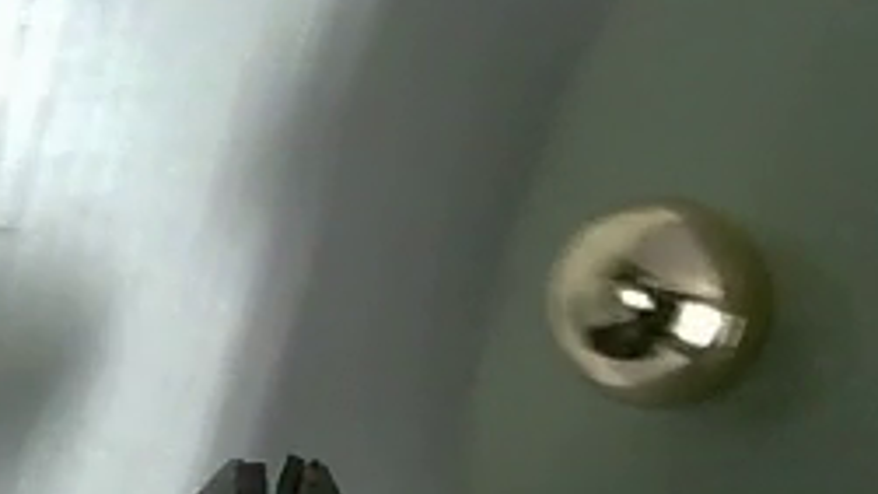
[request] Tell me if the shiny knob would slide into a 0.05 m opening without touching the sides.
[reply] Yes.
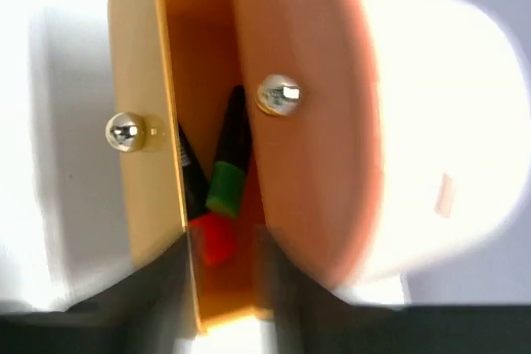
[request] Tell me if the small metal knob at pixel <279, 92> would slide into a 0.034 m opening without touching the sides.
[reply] Yes.
